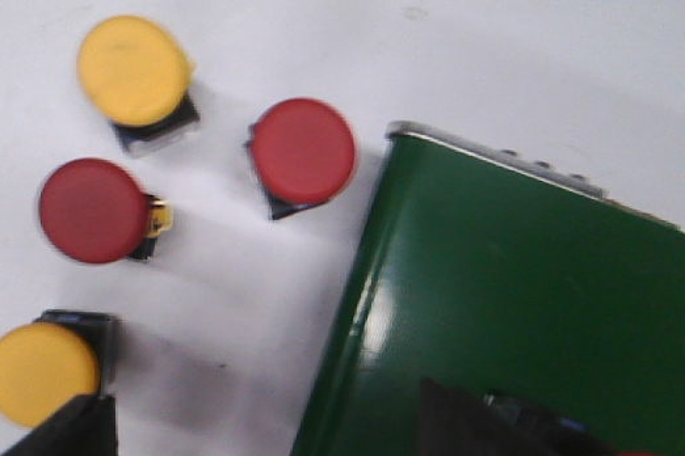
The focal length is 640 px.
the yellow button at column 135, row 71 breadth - 4 cm.
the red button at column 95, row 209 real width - 4 cm.
